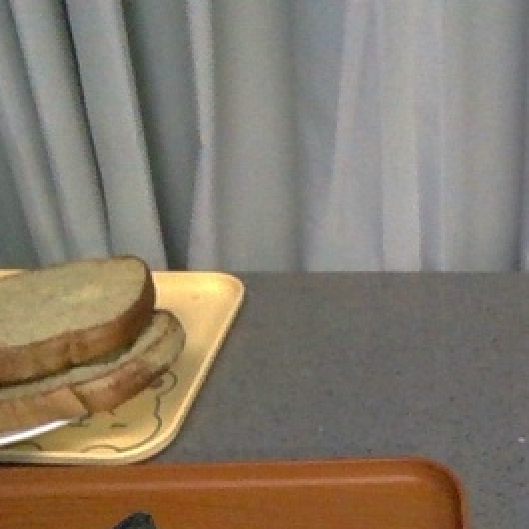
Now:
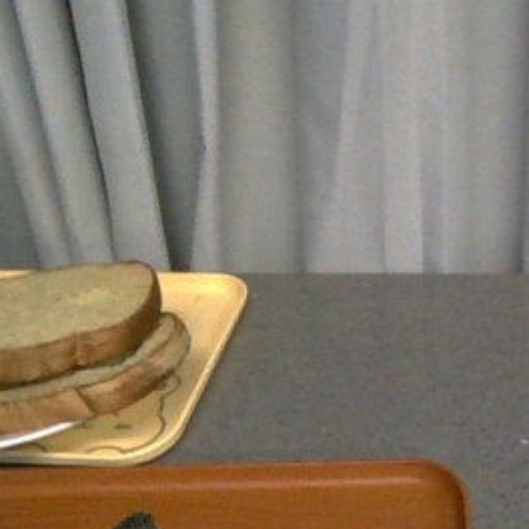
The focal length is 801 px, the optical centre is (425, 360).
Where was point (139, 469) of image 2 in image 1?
[136, 468]
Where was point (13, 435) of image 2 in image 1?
[8, 434]
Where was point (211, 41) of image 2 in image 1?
[207, 39]
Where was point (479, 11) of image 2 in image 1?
[476, 8]
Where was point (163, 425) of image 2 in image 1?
[159, 424]
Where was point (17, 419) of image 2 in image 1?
[12, 417]
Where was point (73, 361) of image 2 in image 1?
[67, 359]
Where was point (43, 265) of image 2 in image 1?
[39, 263]
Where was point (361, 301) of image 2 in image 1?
[359, 300]
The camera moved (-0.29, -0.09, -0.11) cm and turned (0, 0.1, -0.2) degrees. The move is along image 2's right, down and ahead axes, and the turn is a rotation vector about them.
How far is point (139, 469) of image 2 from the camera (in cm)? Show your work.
Same point in image 1: (136, 468)
Lens distortion: small
Corrected for the turn = (136, 468) rotated by (0, -0.1, 0.2) degrees = (134, 467)
Shift in x = 134 - 139 = -5 px, too small to triangulate
Depth by eye ~ 46.4 cm
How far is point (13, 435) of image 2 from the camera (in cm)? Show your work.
Same point in image 1: (8, 434)
Lens distortion: small
Corrected for the turn = (8, 434) rotated by (0, -0.1, 0.2) degrees = (6, 433)
Shift in x = 6 - 13 = -7 px, too small to triangulate
Depth by eye ~ 46.1 cm
